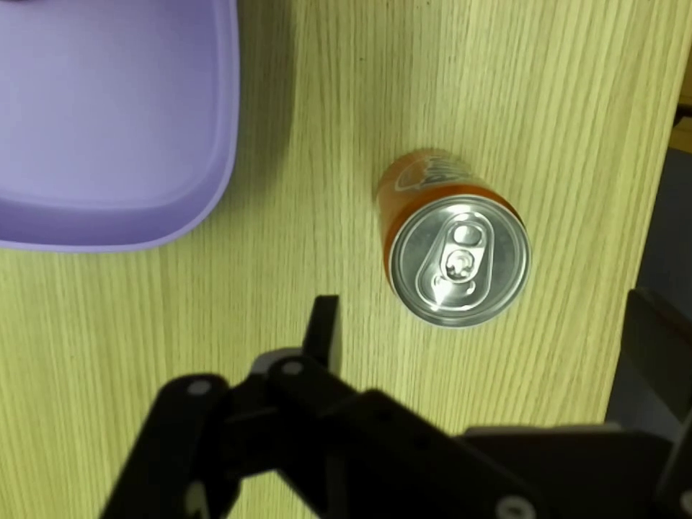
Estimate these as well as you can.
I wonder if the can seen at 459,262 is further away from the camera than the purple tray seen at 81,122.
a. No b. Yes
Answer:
a
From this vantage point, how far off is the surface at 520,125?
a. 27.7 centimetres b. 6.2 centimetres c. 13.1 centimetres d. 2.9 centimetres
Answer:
a
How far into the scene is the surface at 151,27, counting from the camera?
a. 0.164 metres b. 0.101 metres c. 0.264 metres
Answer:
c
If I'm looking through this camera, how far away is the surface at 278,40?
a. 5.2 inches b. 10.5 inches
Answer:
b
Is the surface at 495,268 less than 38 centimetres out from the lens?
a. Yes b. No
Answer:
a
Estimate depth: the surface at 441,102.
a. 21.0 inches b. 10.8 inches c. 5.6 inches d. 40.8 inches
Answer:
b
